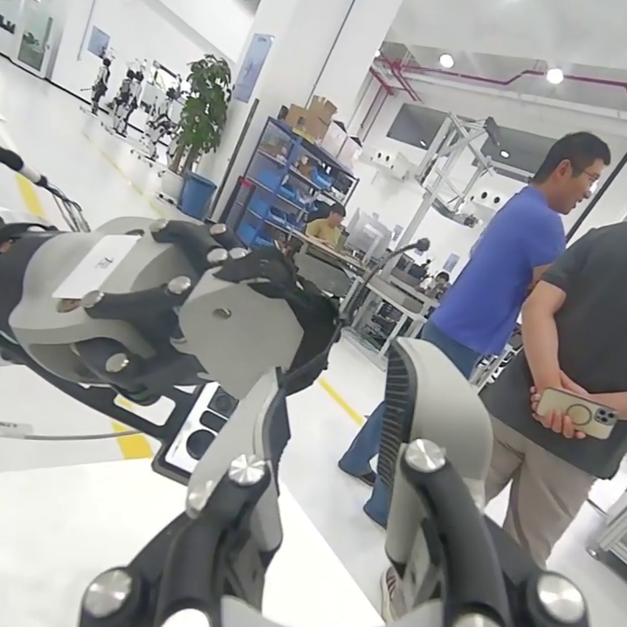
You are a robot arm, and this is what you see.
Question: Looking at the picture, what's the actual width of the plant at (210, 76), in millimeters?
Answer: 537

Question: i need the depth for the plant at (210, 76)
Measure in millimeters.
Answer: 4764

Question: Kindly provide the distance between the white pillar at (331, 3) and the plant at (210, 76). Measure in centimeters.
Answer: 163.8

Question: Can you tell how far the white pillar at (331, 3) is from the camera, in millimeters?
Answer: 4499

